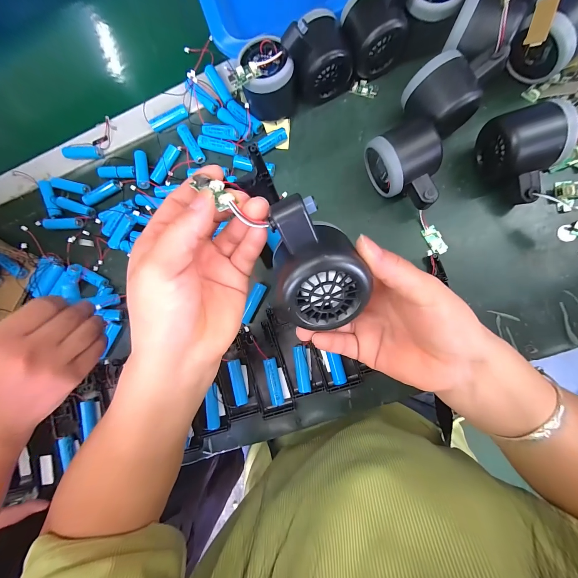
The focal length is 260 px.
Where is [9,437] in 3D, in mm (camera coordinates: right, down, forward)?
(-206, 109, 193)

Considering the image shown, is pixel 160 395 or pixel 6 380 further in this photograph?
pixel 6 380

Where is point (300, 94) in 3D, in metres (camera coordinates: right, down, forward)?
(0.013, -0.217, 0.293)

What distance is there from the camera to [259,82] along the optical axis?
10.39 inches

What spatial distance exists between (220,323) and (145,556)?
181mm

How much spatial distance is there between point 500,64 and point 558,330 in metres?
0.255

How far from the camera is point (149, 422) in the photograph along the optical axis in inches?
6.66

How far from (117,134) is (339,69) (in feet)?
0.956

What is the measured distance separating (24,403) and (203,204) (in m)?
0.204

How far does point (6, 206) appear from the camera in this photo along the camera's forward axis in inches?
14.47

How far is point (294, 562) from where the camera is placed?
0.153 metres

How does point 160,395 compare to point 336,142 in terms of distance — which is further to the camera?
point 336,142

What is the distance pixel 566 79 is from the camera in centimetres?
26.0

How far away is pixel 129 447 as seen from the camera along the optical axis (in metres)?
0.180

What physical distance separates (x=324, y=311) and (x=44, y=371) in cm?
21.6

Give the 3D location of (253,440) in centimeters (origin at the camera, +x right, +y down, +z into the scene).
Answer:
(-4.2, 17.7, 30.7)

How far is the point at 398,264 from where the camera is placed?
0.499 ft

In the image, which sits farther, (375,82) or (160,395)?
(375,82)

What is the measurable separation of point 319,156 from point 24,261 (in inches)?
15.44

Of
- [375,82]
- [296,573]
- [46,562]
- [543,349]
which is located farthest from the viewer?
[375,82]

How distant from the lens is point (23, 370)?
190 mm

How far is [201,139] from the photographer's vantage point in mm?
318

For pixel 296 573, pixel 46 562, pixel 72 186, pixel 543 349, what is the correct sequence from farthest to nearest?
1. pixel 72 186
2. pixel 543 349
3. pixel 46 562
4. pixel 296 573
